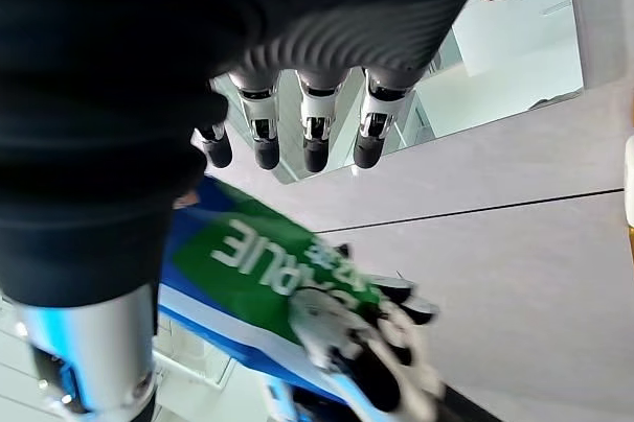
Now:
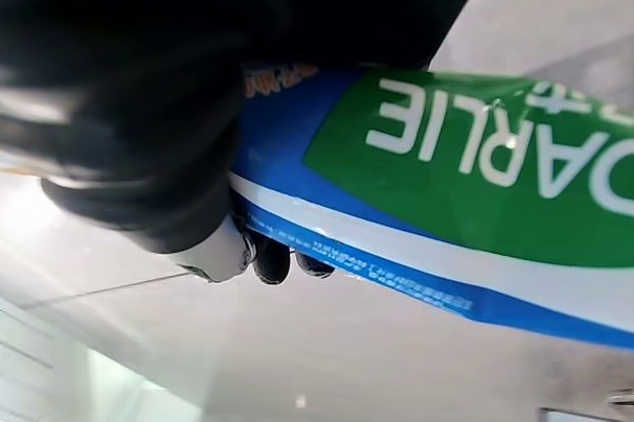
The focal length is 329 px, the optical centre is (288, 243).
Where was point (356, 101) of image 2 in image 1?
moved
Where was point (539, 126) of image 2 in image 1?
moved
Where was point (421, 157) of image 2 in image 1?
moved
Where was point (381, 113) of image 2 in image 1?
moved
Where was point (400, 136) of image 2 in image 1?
moved
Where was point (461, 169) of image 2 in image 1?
moved
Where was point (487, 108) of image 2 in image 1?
moved
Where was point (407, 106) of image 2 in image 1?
moved
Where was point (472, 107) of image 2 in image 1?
moved
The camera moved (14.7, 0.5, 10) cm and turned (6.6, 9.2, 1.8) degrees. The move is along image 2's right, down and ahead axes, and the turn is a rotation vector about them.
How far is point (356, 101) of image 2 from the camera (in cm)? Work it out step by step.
In image 1: it moved, so can't triangulate
Depth ≈ 7.8 cm
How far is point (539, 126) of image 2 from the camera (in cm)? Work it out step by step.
In image 1: it moved, so can't triangulate
Depth ≈ 6.4 cm
